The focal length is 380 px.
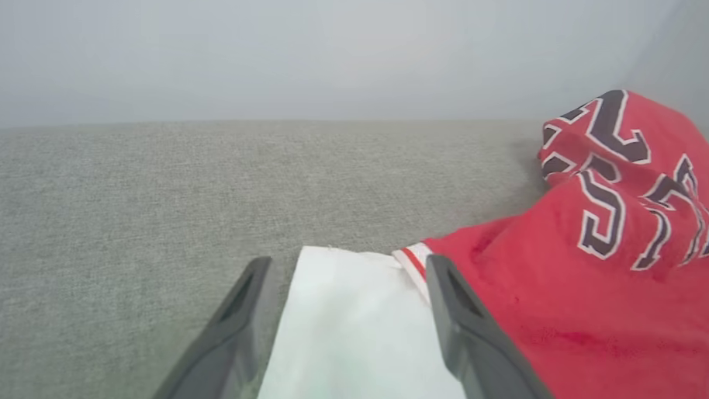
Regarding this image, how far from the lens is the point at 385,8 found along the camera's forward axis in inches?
15.55

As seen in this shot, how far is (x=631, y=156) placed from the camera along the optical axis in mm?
242

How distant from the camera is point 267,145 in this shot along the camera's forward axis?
0.811ft

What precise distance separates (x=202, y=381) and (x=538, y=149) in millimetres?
289

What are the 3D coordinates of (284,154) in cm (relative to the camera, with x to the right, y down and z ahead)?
(-4.5, -2.8, 24.3)

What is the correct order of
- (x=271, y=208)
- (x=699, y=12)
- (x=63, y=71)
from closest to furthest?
(x=271, y=208) → (x=63, y=71) → (x=699, y=12)

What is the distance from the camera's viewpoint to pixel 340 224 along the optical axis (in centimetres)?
20.6

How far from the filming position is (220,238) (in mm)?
188

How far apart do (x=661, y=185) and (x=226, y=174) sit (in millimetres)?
264

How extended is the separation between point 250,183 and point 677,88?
824mm

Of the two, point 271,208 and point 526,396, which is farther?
point 271,208

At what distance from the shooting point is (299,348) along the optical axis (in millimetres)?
155

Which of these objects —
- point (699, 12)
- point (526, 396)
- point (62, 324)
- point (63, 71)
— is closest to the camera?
point (526, 396)

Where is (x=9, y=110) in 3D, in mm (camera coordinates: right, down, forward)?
(-325, -84, 351)

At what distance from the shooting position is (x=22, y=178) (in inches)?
7.87

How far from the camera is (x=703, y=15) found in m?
0.575

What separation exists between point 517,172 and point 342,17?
0.241 meters

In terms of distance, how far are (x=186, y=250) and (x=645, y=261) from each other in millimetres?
245

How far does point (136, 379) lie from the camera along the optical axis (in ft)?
0.449

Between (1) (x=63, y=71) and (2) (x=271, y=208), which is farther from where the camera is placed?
(1) (x=63, y=71)

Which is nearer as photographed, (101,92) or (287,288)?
(287,288)

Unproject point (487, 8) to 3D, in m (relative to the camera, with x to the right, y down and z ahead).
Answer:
(0.150, -0.215, 0.430)

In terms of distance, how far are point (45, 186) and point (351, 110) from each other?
33.3 cm
